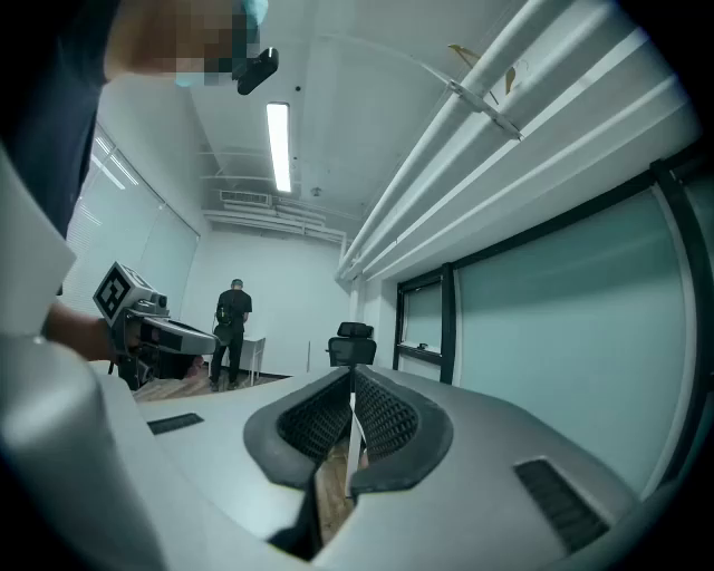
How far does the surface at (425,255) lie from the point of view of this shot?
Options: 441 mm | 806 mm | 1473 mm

1473 mm

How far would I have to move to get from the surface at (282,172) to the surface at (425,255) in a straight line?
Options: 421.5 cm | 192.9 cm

192.9 cm

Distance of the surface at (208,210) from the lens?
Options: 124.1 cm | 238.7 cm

238.7 cm

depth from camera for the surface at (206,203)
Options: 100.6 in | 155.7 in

100.6 in

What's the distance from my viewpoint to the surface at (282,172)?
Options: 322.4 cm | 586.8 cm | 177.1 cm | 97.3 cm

177.1 cm

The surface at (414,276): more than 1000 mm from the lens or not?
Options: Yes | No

Yes

